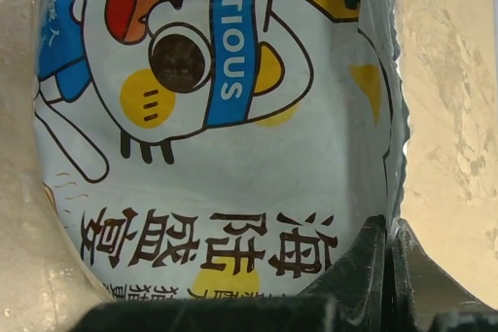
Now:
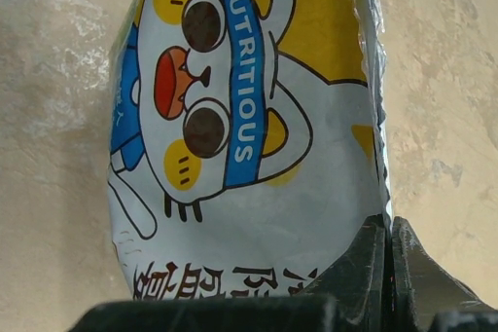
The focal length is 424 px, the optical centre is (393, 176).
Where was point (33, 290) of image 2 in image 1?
out of view
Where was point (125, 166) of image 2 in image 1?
[63, 97]
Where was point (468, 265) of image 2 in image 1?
[414, 223]
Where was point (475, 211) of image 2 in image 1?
[423, 171]
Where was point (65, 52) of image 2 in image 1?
out of view
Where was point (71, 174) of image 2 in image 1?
out of view
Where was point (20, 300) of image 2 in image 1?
out of view
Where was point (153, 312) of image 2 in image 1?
on the gripper
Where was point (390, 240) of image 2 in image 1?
on the gripper
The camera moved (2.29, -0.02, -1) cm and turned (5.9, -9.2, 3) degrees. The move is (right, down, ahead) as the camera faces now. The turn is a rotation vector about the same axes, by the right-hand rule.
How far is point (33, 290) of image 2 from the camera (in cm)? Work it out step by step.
In image 1: out of view, so can't triangulate
Depth ≈ 28.7 cm
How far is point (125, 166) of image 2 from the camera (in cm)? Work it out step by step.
In image 1: (63, 97)
Lens distortion: too large to triangulate
Depth ≈ 21.6 cm
